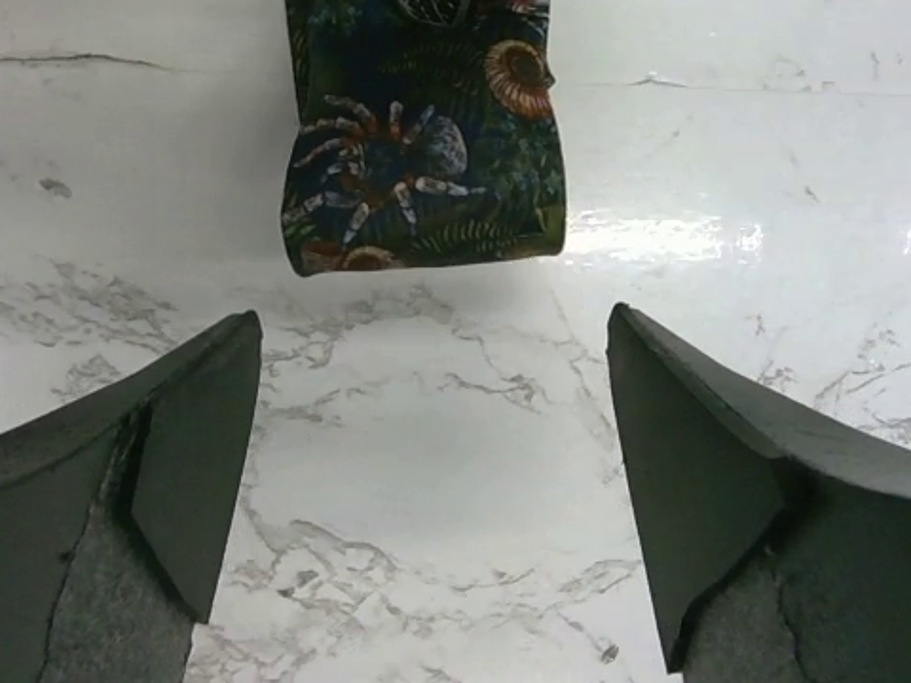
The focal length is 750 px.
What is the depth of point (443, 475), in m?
0.21
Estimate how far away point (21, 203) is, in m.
0.18
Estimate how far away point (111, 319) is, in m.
0.19
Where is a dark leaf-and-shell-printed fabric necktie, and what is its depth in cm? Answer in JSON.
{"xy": [426, 162], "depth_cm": 14.1}
